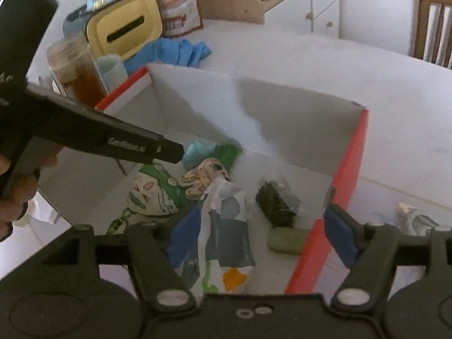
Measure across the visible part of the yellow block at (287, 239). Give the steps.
Physical size ≈ 2.6 cm
Edge pixels: (286, 254), (289, 227)
Size in the image = √((289 - 286)² + (254 - 227)²) = 27 px
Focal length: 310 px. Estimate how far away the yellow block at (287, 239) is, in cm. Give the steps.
Distance = focal length × physical size / size in the image = 310 × 2.6 / 27 = 29.9 cm
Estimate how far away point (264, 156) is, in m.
0.374
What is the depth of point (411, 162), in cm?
34.4
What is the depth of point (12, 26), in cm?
10.9
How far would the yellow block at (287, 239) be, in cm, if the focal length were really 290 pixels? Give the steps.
Distance = focal length × physical size / size in the image = 290 × 2.6 / 27 = 27.9 cm
